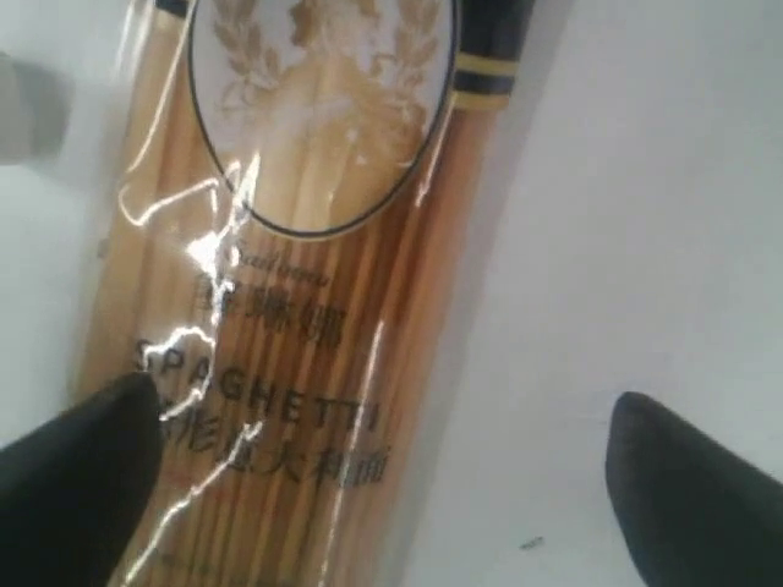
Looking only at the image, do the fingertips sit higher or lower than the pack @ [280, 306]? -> lower
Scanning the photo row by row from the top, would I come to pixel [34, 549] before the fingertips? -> no
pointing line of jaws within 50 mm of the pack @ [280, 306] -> yes
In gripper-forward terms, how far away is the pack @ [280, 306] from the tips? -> about 1.9 cm
